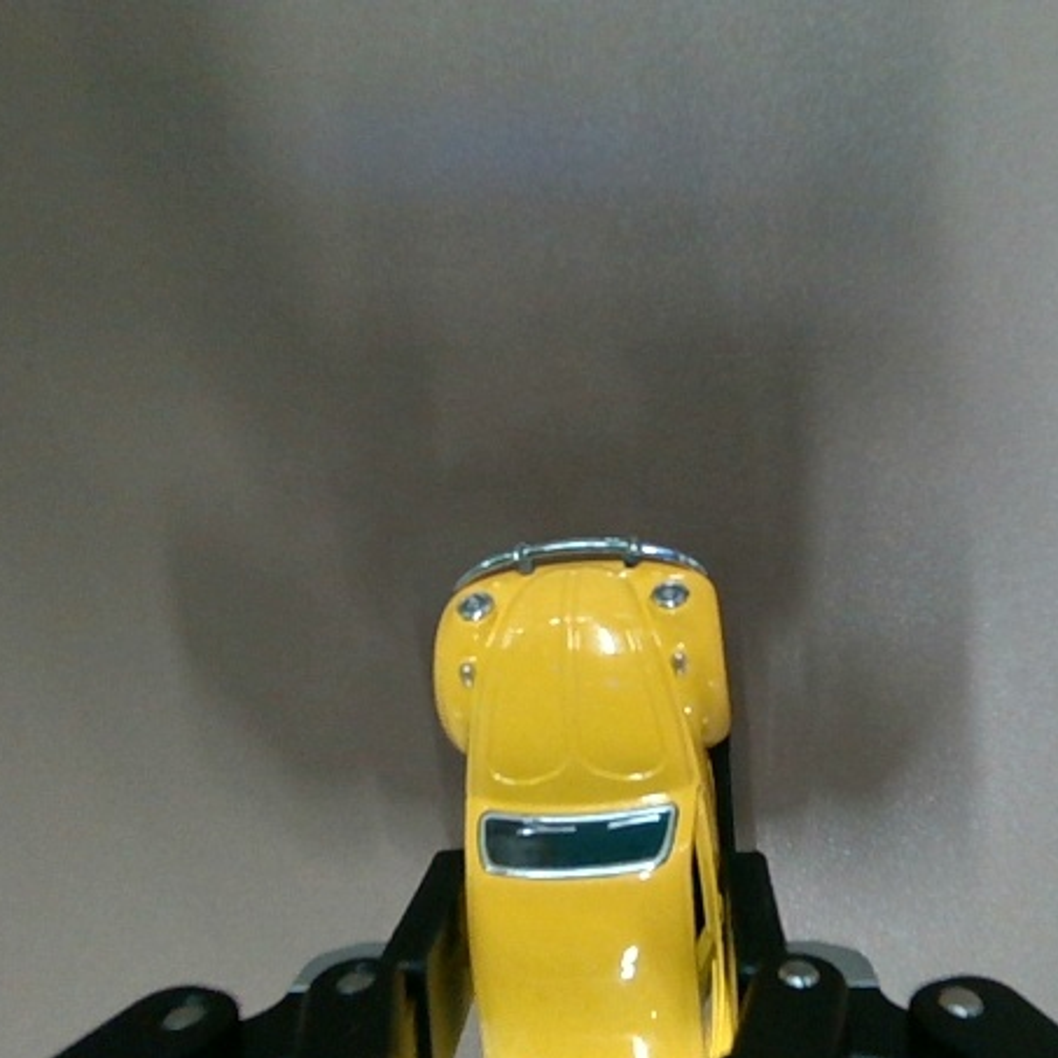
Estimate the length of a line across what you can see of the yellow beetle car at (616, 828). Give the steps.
Real size ≈ 3.6 cm
Endpoints: (465, 833), (719, 825)
Size in pixels = √((719 − 465)² + (833 − 825)²) = 254 px
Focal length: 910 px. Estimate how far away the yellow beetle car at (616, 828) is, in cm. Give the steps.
Distance from the camera = focal length × real size / size in pixels = 910 × 3.6 / 254 = 12.9 cm
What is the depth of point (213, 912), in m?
0.17
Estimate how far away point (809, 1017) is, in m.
0.10
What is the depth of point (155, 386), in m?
0.15
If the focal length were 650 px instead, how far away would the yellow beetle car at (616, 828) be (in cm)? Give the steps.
Distance from the camera = focal length × real size / size in pixels = 650 × 3.6 / 254 = 9.2 cm
